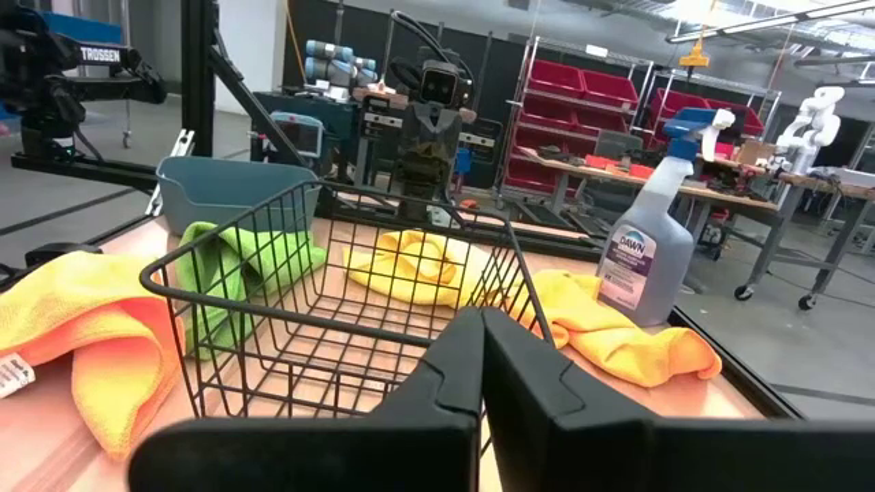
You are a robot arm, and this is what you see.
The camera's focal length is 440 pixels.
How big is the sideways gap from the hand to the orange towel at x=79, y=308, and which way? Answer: Estimate: 25.0 cm to the left.
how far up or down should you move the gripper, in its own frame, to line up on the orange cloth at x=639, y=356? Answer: Looks like 20.0 cm down.
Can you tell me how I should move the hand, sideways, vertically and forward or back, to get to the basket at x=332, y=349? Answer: 10.8 cm to the left, 16.8 cm down and 24.3 cm forward in the gripper frame.
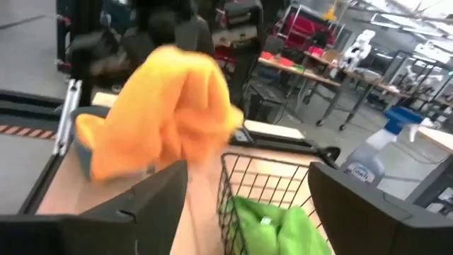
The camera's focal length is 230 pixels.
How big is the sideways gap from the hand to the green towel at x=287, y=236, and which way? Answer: Estimate: 6.8 cm to the right.
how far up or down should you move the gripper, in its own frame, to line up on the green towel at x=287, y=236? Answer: Looks like 18.8 cm down.
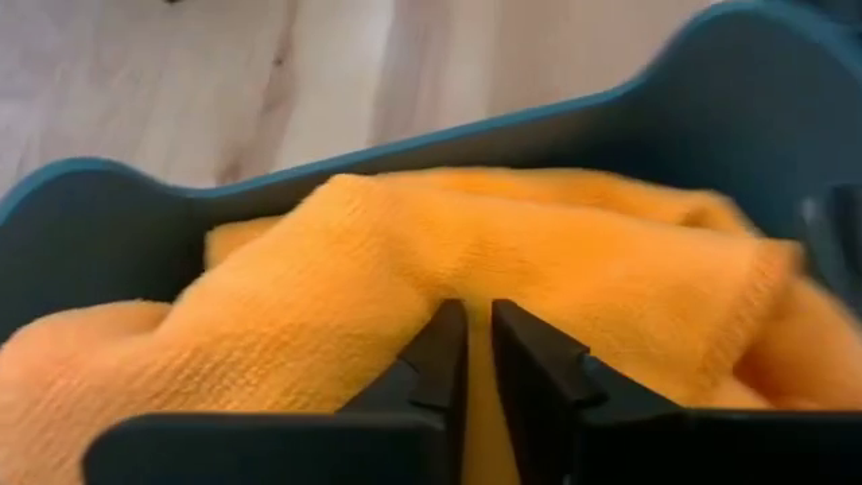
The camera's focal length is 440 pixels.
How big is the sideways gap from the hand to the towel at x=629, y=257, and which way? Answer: Estimate: 3.6 cm to the right.
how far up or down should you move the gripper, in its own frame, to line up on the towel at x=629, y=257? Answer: Looks like 1.8 cm up.
